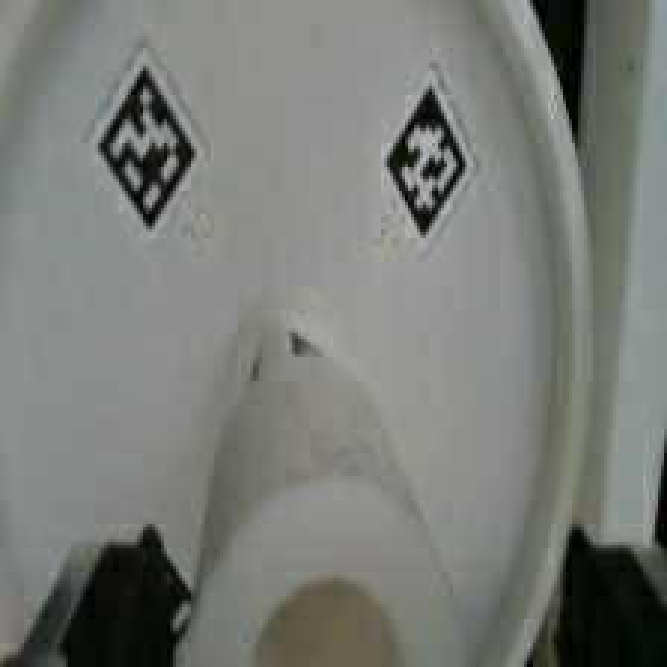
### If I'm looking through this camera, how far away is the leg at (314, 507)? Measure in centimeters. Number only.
6.9

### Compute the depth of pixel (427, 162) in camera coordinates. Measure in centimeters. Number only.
16.3

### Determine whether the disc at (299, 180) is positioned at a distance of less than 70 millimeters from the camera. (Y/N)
N

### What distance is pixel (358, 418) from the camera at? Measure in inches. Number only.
3.5

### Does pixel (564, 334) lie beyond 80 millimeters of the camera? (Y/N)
Y

